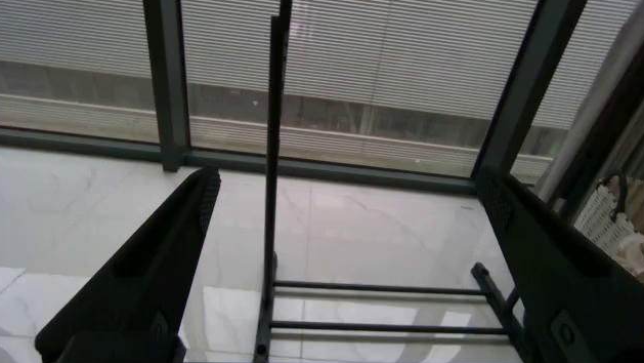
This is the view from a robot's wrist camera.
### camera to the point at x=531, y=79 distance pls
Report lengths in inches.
~53 inches.

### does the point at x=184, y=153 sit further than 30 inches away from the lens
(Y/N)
Y.

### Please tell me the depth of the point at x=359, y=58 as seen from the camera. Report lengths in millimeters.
~1395 millimeters.

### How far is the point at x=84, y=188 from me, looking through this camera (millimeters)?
~1245 millimeters.

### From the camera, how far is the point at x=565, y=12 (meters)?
~1.21 meters.

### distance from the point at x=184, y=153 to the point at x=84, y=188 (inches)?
~16 inches.

